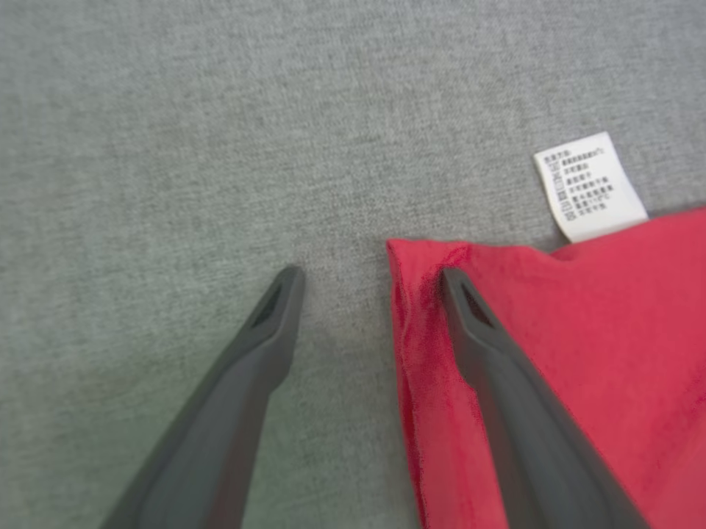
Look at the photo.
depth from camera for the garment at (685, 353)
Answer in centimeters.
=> 10.0
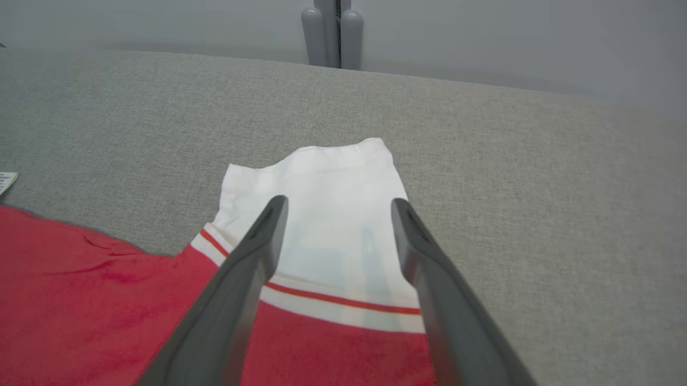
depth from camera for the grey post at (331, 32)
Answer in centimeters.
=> 49.2
